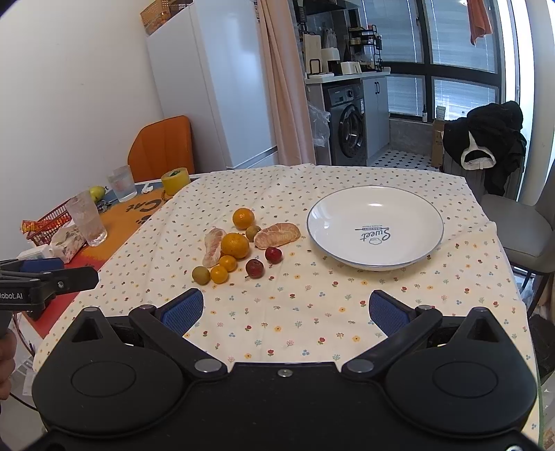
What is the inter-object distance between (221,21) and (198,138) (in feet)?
1.982

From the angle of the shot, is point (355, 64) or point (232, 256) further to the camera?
point (355, 64)

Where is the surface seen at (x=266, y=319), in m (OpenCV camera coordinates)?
(-0.022, 0.106, 0.292)

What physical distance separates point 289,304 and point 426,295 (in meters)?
0.171

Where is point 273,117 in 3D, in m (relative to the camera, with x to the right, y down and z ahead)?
(-0.062, -0.589, 1.278)

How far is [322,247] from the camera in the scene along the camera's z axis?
326 millimetres

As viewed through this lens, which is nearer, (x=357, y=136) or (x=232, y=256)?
(x=232, y=256)

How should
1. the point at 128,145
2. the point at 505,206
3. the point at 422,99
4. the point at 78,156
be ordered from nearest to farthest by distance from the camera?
1. the point at 505,206
2. the point at 78,156
3. the point at 128,145
4. the point at 422,99

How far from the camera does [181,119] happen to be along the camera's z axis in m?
1.134

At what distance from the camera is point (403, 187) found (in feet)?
1.626

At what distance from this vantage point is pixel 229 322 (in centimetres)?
29.5

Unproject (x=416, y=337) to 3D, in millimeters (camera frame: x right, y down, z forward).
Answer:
(40, 33, 67)

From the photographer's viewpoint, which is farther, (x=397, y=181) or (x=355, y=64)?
(x=355, y=64)

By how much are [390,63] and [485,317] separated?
2987 mm

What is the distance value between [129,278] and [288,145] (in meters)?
1.162

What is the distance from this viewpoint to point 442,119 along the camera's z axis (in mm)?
2082

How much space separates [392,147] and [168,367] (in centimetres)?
301.6

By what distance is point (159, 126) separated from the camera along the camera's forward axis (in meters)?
1.194

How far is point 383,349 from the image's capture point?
0.206ft

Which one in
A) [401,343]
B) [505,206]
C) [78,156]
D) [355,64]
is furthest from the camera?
[355,64]

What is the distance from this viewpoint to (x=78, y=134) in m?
0.947

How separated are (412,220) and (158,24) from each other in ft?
4.836

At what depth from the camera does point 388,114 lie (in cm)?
244.1
